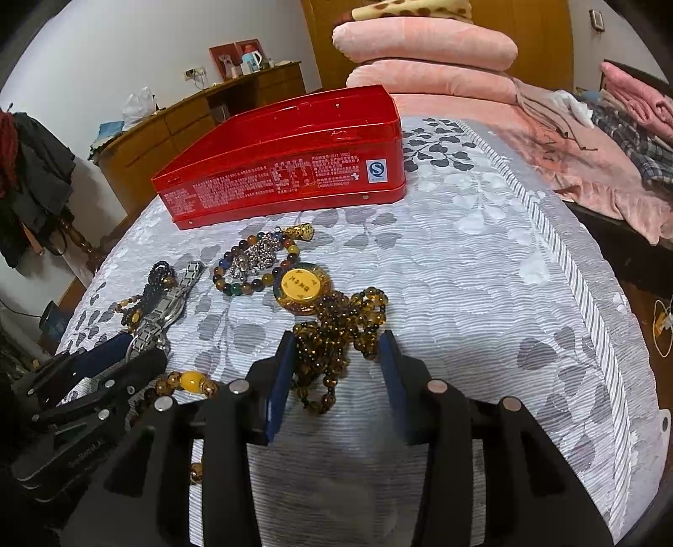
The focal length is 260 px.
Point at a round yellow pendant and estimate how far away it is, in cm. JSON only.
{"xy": [300, 283], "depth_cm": 15.2}
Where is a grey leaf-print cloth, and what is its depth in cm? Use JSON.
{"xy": [501, 289], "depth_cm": 12.9}
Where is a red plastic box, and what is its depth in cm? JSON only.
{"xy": [330, 149], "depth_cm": 17.2}
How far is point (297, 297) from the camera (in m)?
0.15
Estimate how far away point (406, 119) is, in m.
0.35
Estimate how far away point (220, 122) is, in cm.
155.3
